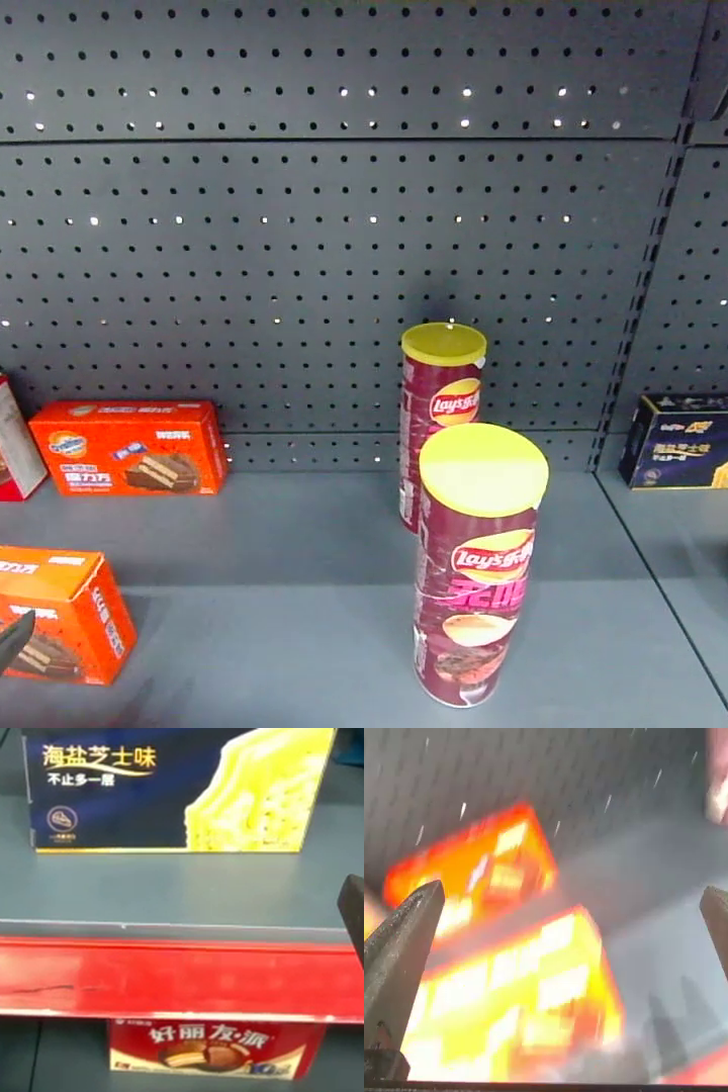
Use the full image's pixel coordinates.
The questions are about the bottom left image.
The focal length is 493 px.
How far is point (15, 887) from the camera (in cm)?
26.0
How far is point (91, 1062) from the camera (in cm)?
62.2
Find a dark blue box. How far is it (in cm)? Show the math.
Pixel: (175, 754)
Edge pixels: (23, 747), (331, 745)
Size in the image = √((331 − 23)² + (747 − 745)²) = 308 px
Real size ≈ 15.7 cm
Depth = focal length × real size / size in the image = 493 × 15.7 / 308 = 25.1 cm
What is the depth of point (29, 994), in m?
0.247
